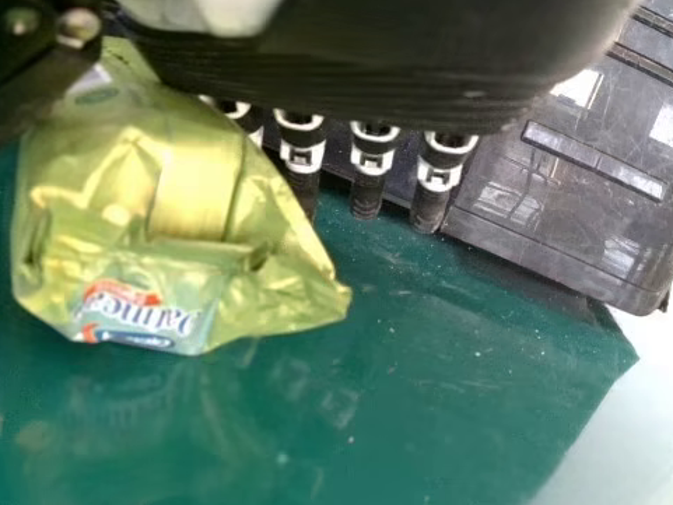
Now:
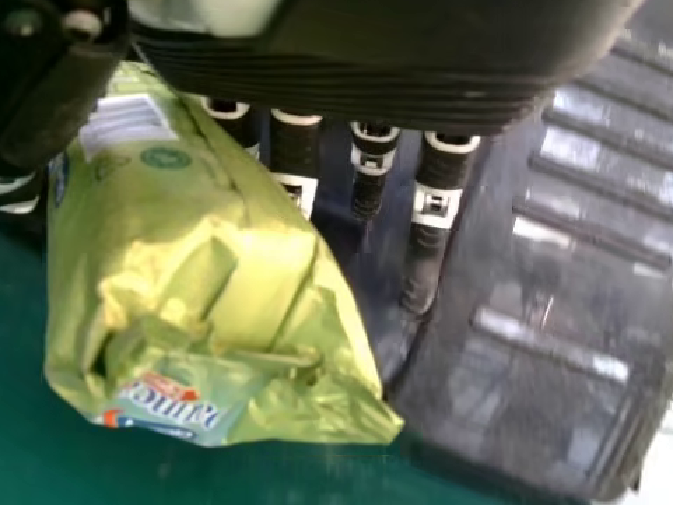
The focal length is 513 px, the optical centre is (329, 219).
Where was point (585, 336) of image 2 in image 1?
[625, 154]
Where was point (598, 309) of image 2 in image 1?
[637, 130]
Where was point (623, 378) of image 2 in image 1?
[658, 197]
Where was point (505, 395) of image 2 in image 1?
[552, 203]
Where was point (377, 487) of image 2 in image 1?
[437, 283]
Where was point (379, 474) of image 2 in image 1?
[438, 273]
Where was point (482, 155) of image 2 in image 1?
out of view
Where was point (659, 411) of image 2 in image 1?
out of view
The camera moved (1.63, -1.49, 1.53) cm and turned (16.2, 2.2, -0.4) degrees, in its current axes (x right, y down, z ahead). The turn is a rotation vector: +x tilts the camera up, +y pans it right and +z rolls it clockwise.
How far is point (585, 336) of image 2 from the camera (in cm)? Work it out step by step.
Match in image 1: (625, 154)
Lens distortion: too large to triangulate
Estimated depth ≈ 16.3 cm
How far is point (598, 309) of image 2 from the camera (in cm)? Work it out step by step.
Match in image 1: (637, 130)
Lens distortion: too large to triangulate
Estimated depth ≈ 16.3 cm
